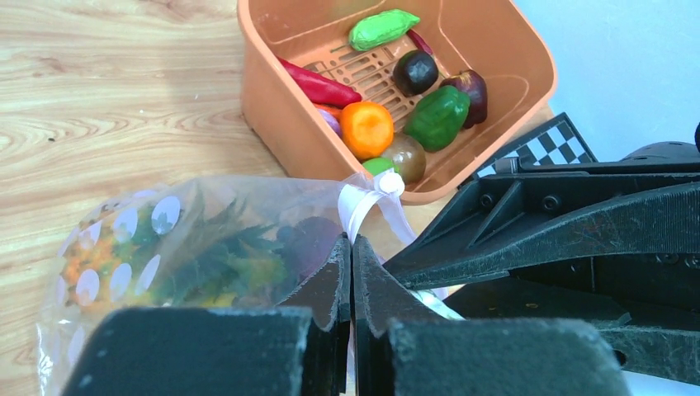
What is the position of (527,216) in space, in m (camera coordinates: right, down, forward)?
(0.073, 0.006, 0.152)

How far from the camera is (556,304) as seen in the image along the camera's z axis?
0.464 ft

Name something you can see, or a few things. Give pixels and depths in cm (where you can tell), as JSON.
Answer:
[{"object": "pale zipper", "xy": [367, 198]}, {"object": "green pepper", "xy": [437, 117], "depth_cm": 47.5}, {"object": "bag", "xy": [165, 256]}, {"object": "red chilli", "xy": [319, 82], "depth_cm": 43.8}, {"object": "orange tub", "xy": [262, 99], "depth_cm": 36.0}]

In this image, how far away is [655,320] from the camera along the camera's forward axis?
0.12 metres

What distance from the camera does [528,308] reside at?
0.14 metres

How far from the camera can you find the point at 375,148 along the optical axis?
432 millimetres

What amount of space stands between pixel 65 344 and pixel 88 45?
32.5cm

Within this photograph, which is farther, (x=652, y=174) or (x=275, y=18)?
(x=275, y=18)

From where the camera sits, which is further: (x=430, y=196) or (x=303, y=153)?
(x=303, y=153)

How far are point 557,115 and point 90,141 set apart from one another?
74.1 cm

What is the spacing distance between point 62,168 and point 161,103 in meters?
0.12

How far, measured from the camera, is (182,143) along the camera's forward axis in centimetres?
41.3

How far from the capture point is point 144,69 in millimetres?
423

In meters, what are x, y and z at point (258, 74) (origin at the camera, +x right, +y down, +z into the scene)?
(-0.092, -0.119, 0.334)

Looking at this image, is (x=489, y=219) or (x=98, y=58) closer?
(x=489, y=219)

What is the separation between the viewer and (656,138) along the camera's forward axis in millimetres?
656

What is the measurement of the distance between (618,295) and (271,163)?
38.5 centimetres

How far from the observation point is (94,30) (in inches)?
16.31
